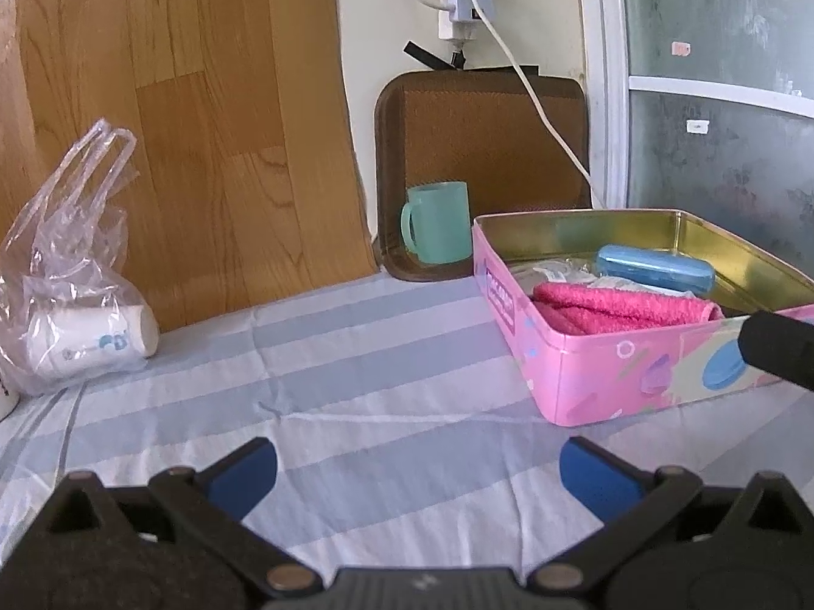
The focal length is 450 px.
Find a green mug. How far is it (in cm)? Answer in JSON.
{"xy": [435, 221], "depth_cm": 59.1}
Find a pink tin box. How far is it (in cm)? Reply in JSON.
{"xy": [581, 380], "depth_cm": 29.0}
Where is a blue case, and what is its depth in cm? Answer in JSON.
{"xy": [651, 267], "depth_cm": 47.4}
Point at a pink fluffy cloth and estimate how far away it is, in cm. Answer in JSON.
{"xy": [570, 309], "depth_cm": 39.5}
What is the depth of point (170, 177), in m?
0.50
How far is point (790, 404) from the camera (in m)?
0.29
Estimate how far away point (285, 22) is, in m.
0.47
